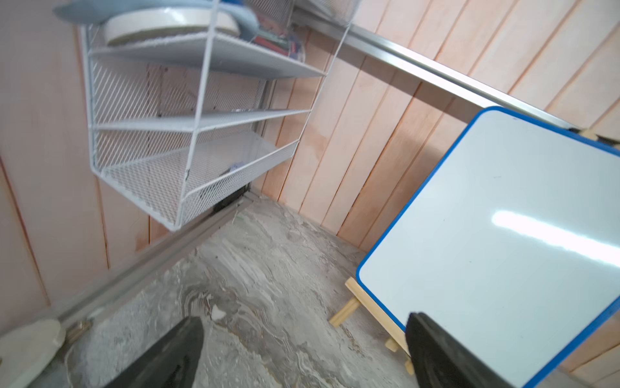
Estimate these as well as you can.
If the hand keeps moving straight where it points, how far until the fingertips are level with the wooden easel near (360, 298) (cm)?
about 15.4 cm
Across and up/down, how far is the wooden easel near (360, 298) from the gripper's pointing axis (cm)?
right 7.8 cm, down 17.4 cm
